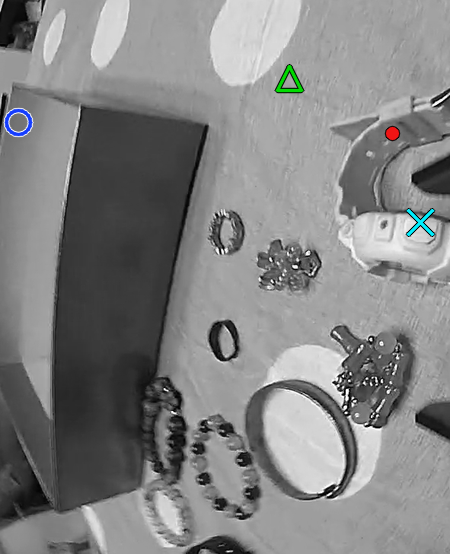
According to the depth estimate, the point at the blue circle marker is 37 centimeters from the camera.
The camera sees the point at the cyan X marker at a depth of 12 centimeters.
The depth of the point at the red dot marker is 15 centimeters.
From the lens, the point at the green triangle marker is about 20 centimeters away.
